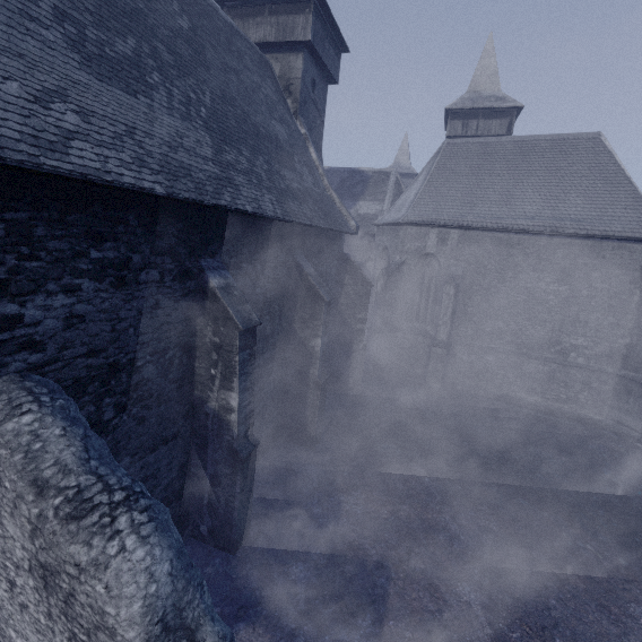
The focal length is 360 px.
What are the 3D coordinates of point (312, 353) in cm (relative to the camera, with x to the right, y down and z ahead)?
(-25, 96, 1095)

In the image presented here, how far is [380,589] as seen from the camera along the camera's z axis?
7.16m

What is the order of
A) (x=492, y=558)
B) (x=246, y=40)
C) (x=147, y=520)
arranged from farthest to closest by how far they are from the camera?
(x=246, y=40) → (x=492, y=558) → (x=147, y=520)

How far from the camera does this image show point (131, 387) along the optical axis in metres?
5.72

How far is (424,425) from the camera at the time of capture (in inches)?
543

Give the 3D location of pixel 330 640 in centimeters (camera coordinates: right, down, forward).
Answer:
(16, 530, 619)

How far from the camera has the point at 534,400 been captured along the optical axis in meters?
15.8

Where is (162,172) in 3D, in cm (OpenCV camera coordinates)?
(-236, -221, 532)

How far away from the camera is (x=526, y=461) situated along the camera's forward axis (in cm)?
1200

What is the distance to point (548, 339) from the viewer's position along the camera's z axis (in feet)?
50.0

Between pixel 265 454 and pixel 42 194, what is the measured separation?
29.4ft

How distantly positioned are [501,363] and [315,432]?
959 centimetres

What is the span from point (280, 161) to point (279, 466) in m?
9.10

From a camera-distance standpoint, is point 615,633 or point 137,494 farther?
point 615,633

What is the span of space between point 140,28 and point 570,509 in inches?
593

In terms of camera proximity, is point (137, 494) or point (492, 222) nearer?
point (137, 494)

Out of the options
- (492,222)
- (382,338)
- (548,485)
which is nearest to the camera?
(548,485)

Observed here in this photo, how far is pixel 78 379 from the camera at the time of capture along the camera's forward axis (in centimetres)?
485

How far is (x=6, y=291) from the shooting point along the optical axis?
388 centimetres

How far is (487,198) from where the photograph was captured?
16.4 meters

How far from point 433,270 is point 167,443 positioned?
14311mm

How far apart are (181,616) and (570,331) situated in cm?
1637

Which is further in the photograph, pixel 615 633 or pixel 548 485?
pixel 548 485
